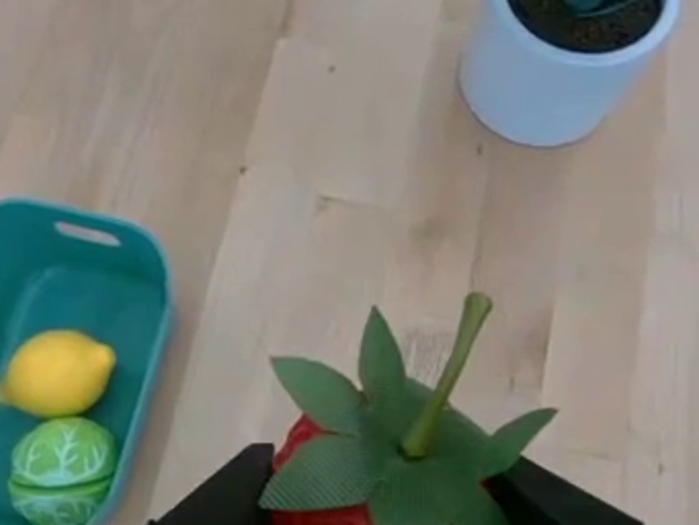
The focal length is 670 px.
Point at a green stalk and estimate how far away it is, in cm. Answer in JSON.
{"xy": [413, 443], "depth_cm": 8.6}
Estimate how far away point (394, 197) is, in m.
0.378
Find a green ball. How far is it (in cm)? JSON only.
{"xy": [66, 454], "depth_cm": 30.1}
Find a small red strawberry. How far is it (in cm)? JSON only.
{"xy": [390, 517], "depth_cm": 8.2}
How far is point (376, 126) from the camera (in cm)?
38.9
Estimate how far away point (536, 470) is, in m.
0.092
